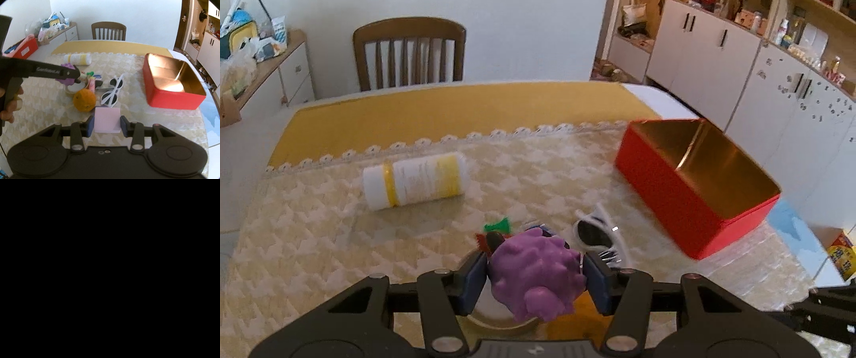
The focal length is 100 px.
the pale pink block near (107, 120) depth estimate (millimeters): 134
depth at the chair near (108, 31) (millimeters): 1045
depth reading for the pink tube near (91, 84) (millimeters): 274
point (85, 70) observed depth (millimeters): 362
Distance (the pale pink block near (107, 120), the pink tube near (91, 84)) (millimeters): 159
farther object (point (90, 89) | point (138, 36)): point (138, 36)
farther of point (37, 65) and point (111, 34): point (111, 34)
